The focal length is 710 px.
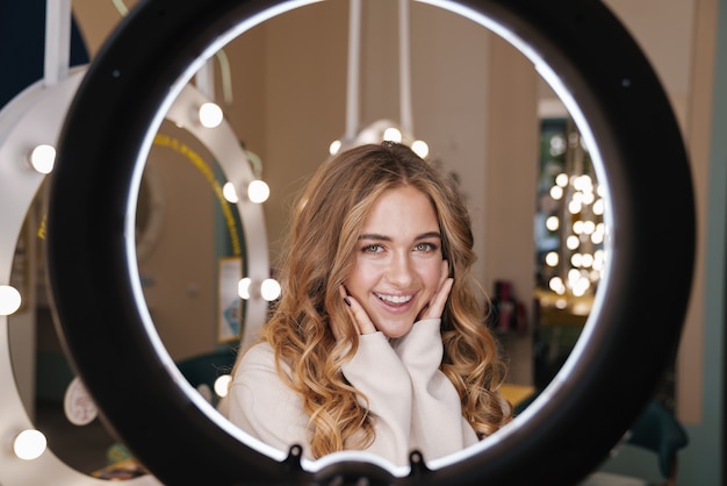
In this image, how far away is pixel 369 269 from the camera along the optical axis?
0.78 m

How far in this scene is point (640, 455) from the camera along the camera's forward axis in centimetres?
248

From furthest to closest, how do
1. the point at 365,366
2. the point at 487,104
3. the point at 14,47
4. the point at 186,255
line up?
the point at 487,104 > the point at 186,255 > the point at 14,47 > the point at 365,366

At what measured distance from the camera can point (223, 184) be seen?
1425 millimetres

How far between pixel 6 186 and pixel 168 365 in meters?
0.56

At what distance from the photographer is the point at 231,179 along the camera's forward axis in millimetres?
1351

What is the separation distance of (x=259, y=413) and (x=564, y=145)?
6.58 feet

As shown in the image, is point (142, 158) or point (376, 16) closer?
point (142, 158)

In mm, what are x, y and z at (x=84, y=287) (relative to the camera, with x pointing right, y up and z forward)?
(-130, -21, 332)

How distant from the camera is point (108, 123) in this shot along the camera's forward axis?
0.34 m

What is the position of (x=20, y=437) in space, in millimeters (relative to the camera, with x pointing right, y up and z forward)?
(-390, -221, 807)

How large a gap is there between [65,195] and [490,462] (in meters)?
0.23

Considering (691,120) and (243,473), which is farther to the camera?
(691,120)

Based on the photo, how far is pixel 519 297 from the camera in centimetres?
273

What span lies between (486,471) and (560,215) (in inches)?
92.8

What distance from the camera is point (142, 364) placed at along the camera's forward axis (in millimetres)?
340

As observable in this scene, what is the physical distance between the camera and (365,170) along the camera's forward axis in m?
0.81

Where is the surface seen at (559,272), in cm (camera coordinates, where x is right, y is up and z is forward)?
(72, -11, 260)

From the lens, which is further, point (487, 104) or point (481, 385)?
point (487, 104)

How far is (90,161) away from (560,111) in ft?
7.65

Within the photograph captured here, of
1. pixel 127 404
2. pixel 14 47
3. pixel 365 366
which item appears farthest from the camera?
pixel 14 47

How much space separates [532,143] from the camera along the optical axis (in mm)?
2662

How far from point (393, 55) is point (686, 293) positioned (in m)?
2.66
